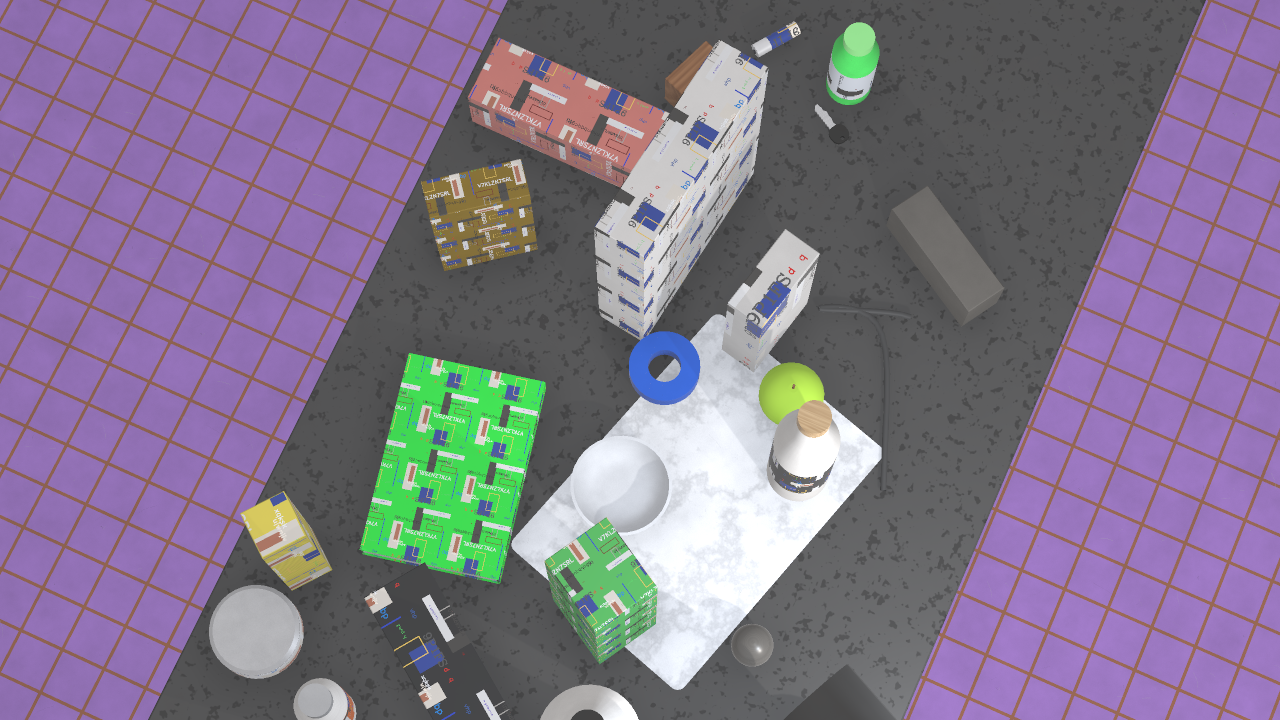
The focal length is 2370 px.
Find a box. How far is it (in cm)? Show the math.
Location: (562, 113)
Opposite edges: (546, 154), (581, 75)
Span in pixels = sqrt((581 - 546)^2 + (154 - 75)^2) = 86 px
True span ≈ 8.8 cm
Distance = focal length * true span / span in pixels = 2370 * 8.8 / 86 = 242.5 cm
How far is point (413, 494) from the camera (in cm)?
225.1
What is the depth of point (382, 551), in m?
2.238
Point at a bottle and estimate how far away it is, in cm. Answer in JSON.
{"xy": [323, 701], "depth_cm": 211.4}
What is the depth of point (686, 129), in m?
2.065
